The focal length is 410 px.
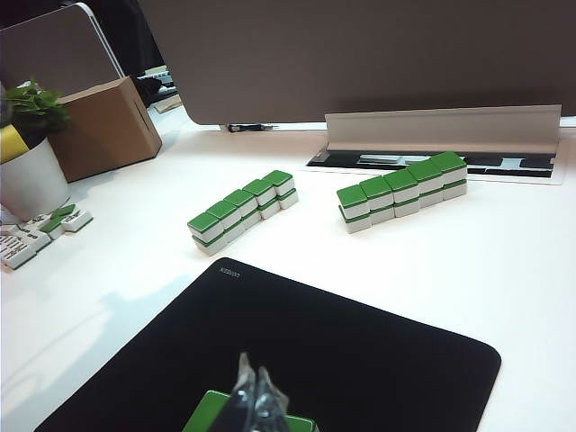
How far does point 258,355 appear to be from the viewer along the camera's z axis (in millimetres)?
411

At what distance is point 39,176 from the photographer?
2.693 feet

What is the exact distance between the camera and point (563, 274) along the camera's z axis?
395 millimetres

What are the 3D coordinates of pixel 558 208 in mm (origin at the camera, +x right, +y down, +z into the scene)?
(303, -7, 471)

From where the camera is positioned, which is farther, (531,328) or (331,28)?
(331,28)

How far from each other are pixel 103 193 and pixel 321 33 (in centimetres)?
55.5

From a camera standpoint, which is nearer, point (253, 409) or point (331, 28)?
point (253, 409)

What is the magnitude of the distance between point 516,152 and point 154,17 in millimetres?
738

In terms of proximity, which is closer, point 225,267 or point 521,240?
point 521,240

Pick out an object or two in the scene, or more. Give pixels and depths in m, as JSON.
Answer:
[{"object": "black mat", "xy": [297, 346], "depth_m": 0.407}]

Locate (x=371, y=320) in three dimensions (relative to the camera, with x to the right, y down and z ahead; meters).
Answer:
(0.078, 0.106, 0.409)

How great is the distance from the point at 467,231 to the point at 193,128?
0.794 metres

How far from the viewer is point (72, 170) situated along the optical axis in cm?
96.6

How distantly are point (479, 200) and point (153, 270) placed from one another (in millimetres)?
453

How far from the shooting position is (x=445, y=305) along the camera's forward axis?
404 mm

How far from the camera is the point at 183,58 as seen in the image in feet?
2.925

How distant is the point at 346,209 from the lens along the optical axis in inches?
20.30

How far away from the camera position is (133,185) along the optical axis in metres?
0.869
